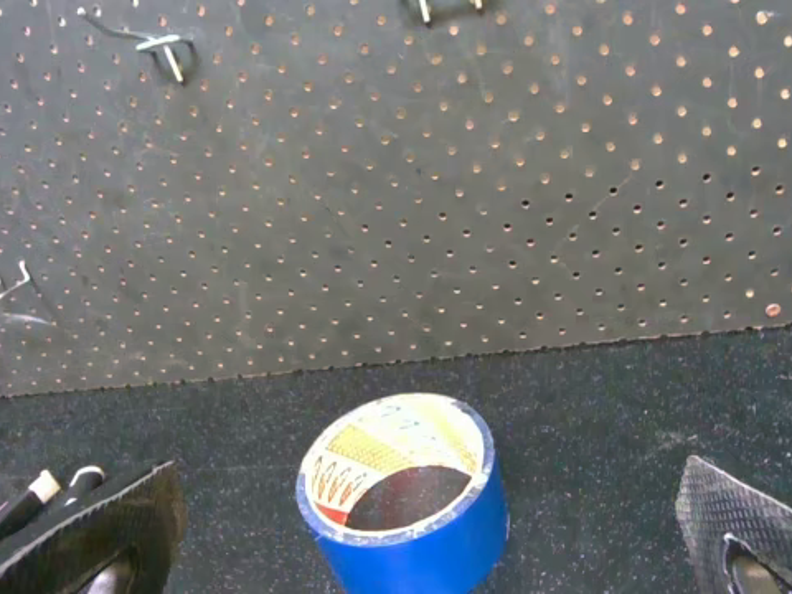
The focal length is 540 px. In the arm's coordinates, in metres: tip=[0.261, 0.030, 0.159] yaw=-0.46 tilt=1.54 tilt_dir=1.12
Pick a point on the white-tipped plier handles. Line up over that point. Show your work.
White-tipped plier handles: pixel (28, 492)
Going straight down, the gripper lands: below the image
Error right in the image ≈ -0.304 m
Error up in the image ≈ 0.165 m
Image right, in the arm's axes = (cos(yaw), sin(yaw)) = (cos(-0.46), sin(-0.46)) = (0.896, -0.444)
Image up, in the arm's axes = (-sin(yaw), cos(yaw)) = (0.444, 0.896)
Move = error right * image right + error up * image up = -0.304 * (0.896, -0.444) + 0.165 * (0.444, 0.896) = (-0.199, 0.283) m
Target = tip + move = (0.261, 0.030) + (-0.199, 0.283) = (0.062, 0.313) m
Distance to move = sqrt((-0.199)^2 + 0.283^2) = 0.346 m
Already lined up (within 0.02 m)? 0.346 >= 0.02, so no
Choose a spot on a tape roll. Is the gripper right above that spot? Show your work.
Tape roll: pixel (400, 494)
Going straight down, the gripper lands: below the image
Error right in the image ≈ -0.051 m
Error up in the image ≈ 0.125 m
Image right, in the arm's axes = (cos(yaw), sin(yaw)) = (cos(-0.46), sin(-0.46)) = (0.896, -0.444)
Image up, in the arm's axes = (-sin(yaw), cos(yaw)) = (0.444, 0.896)
Move = error right * image right + error up * image up = -0.051 * (0.896, -0.444) + 0.125 * (0.444, 0.896) = (0.010, 0.135) m
Target = tip + move = (0.261, 0.030) + (0.010, 0.135) = (0.271, 0.165) m
Distance to move = sqrt(0.010^2 + 0.135^2) = 0.135 m
Lined up (within 0.02 m)? 0.135 >= 0.02, so no
